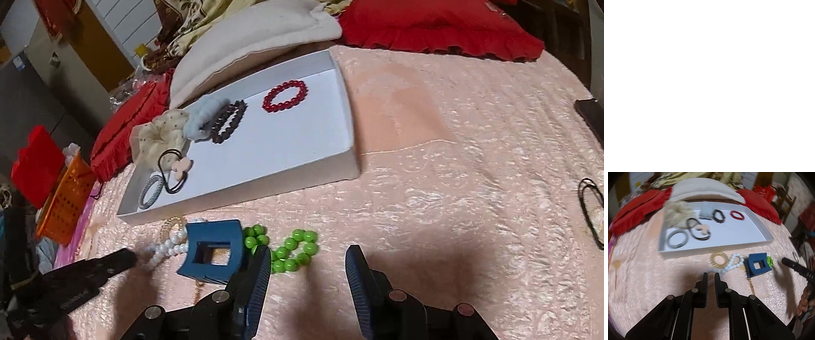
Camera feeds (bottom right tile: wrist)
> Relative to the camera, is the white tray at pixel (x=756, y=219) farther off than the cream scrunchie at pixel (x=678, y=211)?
Yes
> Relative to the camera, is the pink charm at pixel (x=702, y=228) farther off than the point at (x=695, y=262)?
Yes
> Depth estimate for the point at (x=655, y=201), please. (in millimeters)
It's 200mm away.
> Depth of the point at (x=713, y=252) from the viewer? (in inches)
Its depth is about 7.1in.
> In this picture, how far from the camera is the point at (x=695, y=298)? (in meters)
Close to 0.072m.
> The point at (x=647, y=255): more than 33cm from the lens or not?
No
